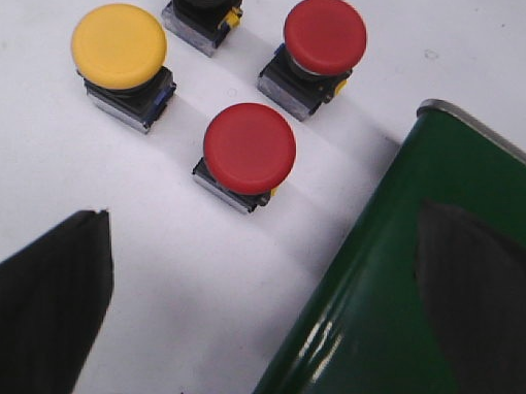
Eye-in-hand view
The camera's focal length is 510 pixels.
i wonder if the red-capped button seen at (248, 140) is wider than 2 inches

No.

How far does the camera sit from the red-capped button seen at (248, 140)? Give it in inches.

Close to 8.2 inches.

